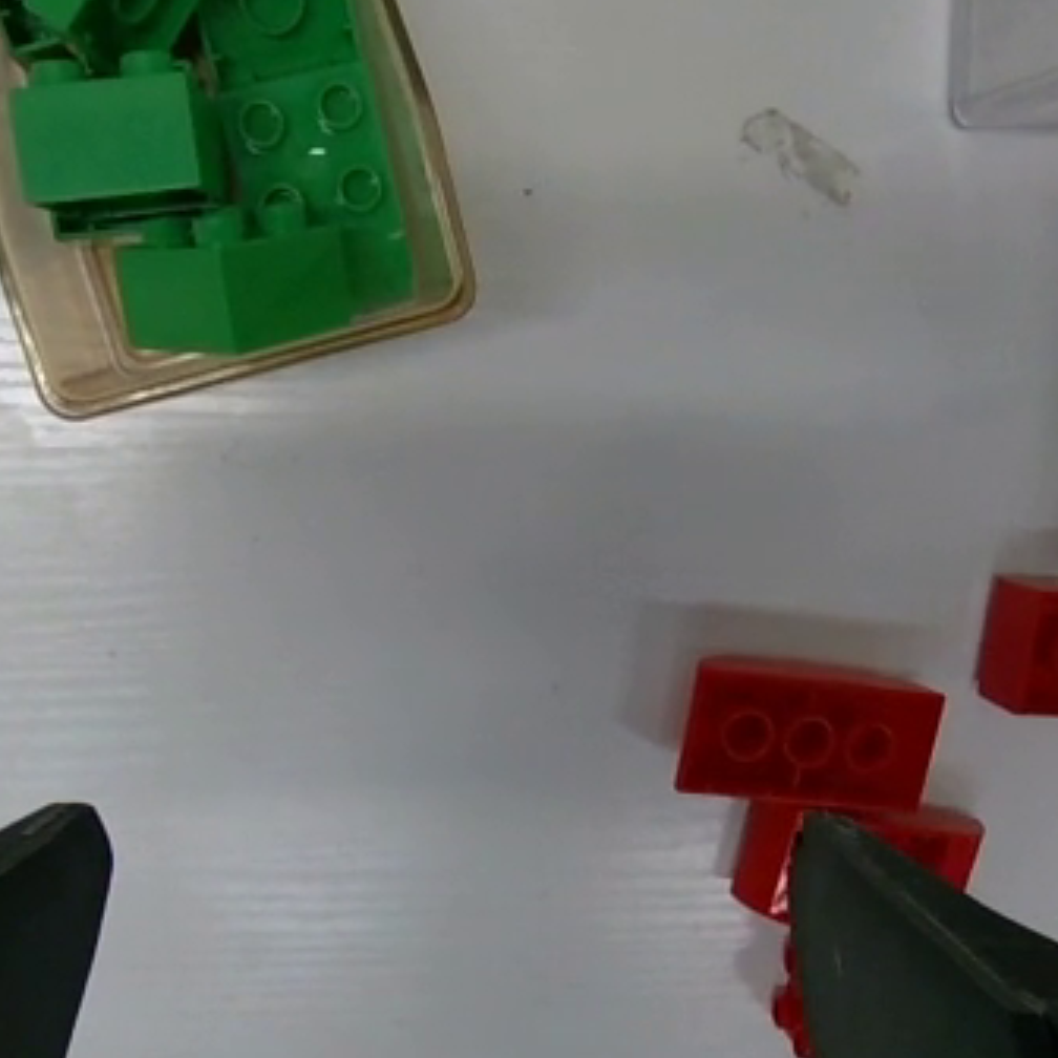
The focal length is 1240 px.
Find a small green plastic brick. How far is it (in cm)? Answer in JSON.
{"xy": [218, 284], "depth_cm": 22.1}
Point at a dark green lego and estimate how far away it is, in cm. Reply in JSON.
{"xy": [303, 133], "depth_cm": 24.8}
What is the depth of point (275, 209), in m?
0.235
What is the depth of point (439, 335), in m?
0.286
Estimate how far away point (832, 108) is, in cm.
28.2
